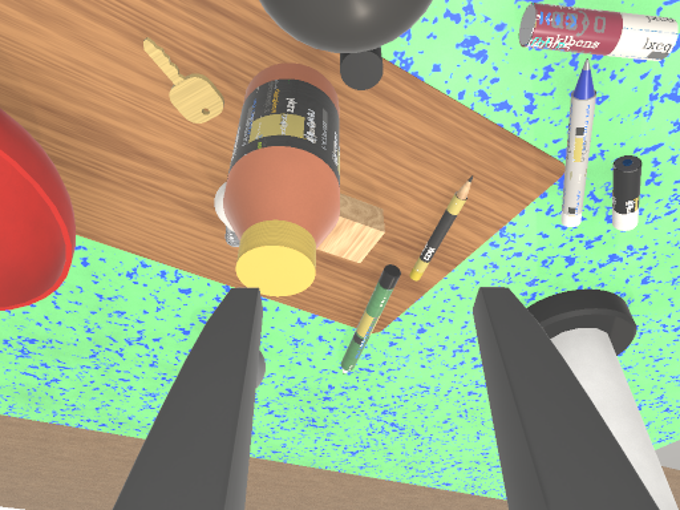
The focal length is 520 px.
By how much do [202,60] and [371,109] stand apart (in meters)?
0.087

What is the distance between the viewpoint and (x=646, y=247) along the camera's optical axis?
1.170 ft

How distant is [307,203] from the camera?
202mm

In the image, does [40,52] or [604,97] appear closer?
[40,52]

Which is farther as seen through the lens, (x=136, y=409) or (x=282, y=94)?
(x=136, y=409)

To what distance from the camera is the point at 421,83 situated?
0.263 metres

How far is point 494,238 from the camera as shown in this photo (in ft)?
1.144

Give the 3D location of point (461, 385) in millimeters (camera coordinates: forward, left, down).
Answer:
(502, -117, 126)

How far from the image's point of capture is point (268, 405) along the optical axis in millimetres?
531

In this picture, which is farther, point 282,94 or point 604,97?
point 604,97

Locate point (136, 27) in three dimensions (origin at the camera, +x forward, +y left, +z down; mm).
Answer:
(241, 94, -105)

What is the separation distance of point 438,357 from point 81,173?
0.318 meters

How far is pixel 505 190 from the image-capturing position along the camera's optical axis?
0.316 meters

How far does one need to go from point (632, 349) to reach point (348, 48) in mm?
401

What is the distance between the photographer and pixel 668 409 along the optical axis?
54.4cm

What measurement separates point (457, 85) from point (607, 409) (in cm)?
23.8

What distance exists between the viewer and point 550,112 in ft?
0.907
